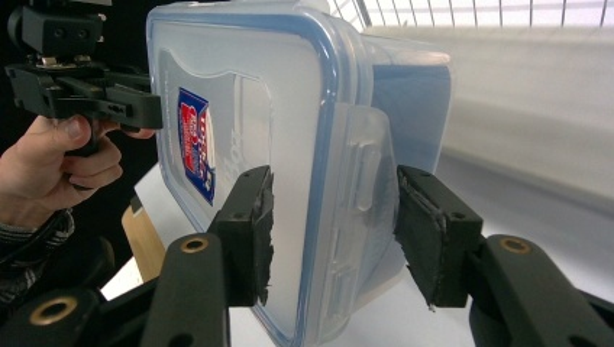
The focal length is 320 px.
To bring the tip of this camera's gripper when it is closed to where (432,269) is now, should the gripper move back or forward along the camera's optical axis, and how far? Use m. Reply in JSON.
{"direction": "back", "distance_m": 0.038}

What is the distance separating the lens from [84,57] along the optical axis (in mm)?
262

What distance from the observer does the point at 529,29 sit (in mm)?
290

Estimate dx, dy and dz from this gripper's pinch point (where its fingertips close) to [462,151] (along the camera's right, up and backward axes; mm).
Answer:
(115, 24, -136)

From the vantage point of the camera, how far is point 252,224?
0.07 meters

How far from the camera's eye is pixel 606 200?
7.30 inches

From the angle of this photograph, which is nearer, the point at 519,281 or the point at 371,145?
the point at 519,281

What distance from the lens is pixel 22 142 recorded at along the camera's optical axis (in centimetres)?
24.6

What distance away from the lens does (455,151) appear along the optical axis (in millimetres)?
254

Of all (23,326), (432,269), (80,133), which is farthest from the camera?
(80,133)

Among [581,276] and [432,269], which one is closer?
[432,269]

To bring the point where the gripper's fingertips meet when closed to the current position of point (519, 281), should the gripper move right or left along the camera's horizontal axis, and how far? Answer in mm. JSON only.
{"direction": "right", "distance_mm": 29}

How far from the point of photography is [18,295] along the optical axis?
0.33 metres

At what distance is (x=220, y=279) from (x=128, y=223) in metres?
0.53

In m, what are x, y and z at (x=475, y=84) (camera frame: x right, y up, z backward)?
(0.153, 0.080, -0.282)

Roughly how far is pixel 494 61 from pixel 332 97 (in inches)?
11.15

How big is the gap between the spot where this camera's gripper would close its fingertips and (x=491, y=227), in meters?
0.16

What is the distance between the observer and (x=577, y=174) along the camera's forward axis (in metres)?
0.20

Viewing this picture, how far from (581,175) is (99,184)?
0.37m

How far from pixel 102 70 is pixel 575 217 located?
36.7cm

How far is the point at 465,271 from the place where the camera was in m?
0.07

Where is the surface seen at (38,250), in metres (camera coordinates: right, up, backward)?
(-0.276, -0.080, -0.322)

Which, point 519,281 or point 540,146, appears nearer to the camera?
point 519,281

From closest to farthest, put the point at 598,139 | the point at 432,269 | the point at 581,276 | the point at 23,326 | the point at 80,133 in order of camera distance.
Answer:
1. the point at 23,326
2. the point at 432,269
3. the point at 581,276
4. the point at 598,139
5. the point at 80,133

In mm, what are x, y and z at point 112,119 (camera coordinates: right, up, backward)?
(-141, 39, -227)

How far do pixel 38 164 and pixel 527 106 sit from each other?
15.37 inches

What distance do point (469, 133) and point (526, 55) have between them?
95 mm
